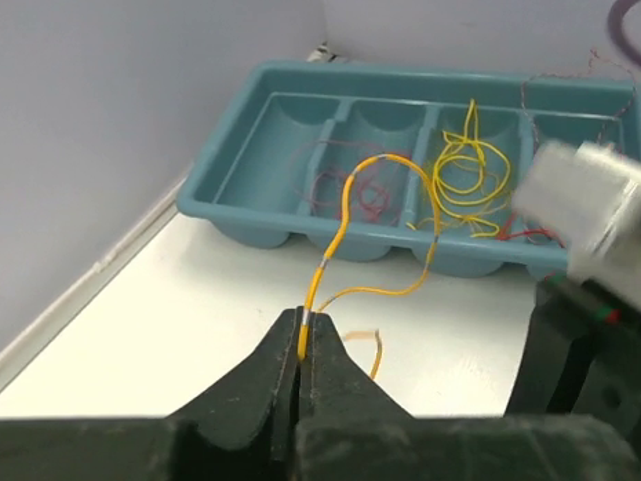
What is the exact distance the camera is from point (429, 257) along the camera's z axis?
1.931 feet

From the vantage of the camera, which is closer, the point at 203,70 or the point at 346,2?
the point at 203,70

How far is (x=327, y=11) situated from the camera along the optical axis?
3.041 ft

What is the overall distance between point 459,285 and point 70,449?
0.596 meters

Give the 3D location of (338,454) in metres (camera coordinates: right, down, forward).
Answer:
(0.001, 0.013, 0.032)

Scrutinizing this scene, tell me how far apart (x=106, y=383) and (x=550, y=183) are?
53.5 centimetres

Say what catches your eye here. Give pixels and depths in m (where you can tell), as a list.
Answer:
- thin yellow cable [321,268]
- tray [241,219]: 0.586 m

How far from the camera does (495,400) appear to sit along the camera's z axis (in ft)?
1.675

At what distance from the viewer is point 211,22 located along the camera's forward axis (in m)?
0.723

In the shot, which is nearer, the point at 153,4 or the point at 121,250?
the point at 153,4

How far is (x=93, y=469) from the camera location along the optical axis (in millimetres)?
32

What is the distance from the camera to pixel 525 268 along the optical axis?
0.606m

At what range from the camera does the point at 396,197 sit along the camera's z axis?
682mm

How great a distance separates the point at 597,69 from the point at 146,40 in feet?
1.983

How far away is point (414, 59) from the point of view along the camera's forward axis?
2.972 feet

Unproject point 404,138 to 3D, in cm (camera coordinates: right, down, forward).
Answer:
(11.8, -14.2, 75.8)

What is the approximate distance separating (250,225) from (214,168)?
121mm

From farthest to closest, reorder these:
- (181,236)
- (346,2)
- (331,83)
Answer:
(346,2), (331,83), (181,236)
